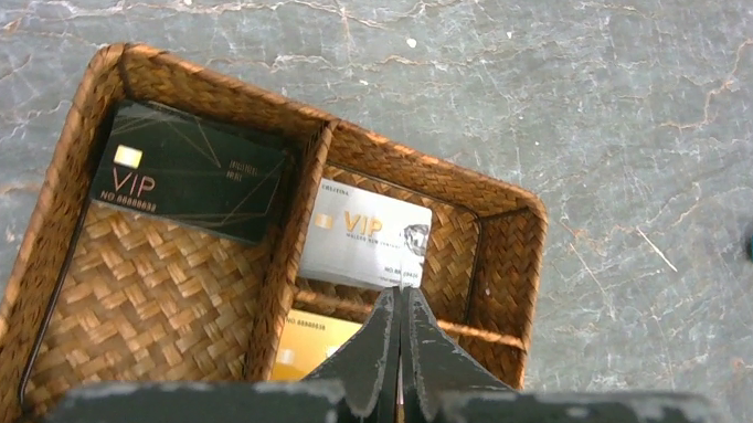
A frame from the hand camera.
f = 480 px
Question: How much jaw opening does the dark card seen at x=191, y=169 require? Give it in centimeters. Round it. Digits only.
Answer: 6

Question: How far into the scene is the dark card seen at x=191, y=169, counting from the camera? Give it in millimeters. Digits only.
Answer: 253

